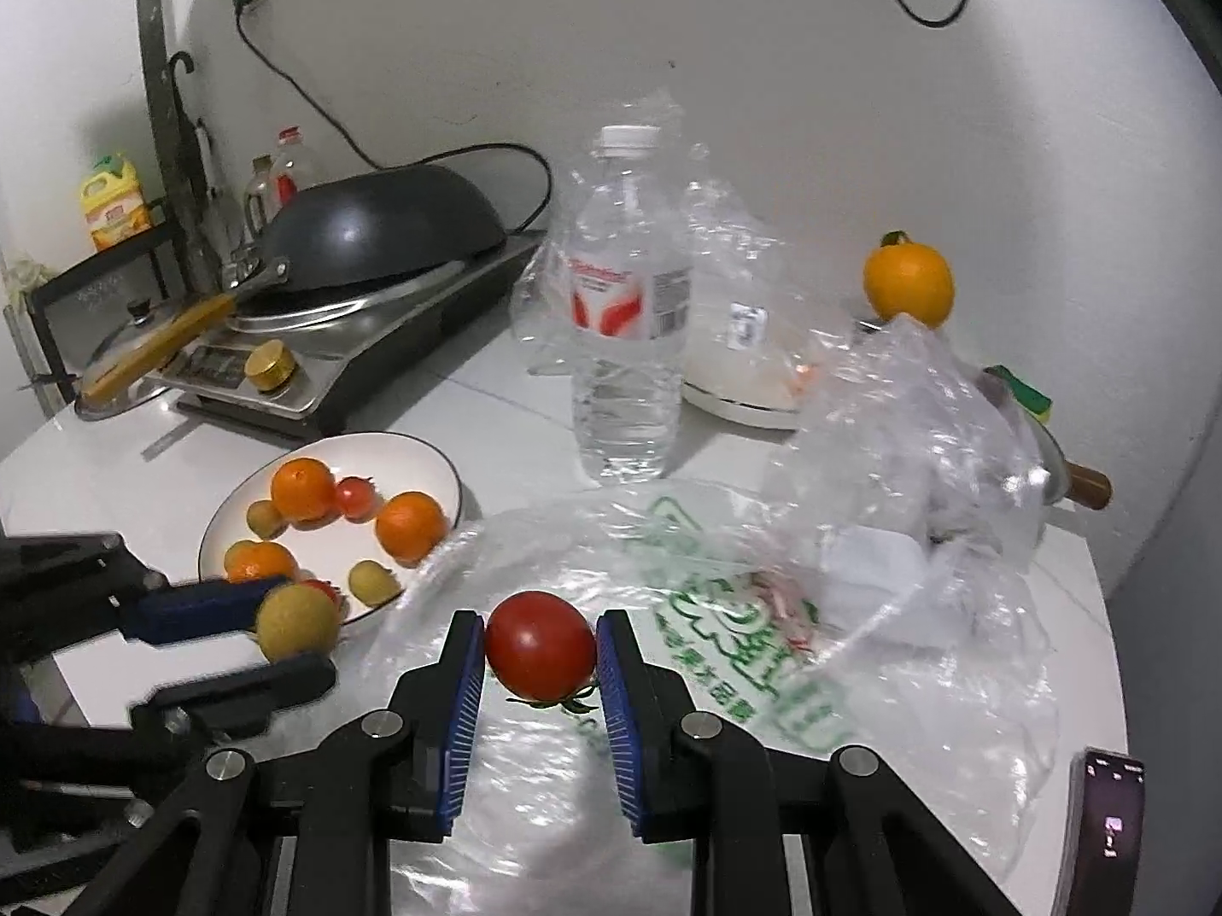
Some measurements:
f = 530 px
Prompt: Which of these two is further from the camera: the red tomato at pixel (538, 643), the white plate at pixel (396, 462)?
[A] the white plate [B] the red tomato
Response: [A]

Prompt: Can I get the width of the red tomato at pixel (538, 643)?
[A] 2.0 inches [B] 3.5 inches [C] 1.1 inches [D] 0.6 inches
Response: [C]

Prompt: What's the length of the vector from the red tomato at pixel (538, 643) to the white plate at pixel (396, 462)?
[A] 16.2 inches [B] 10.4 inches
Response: [B]

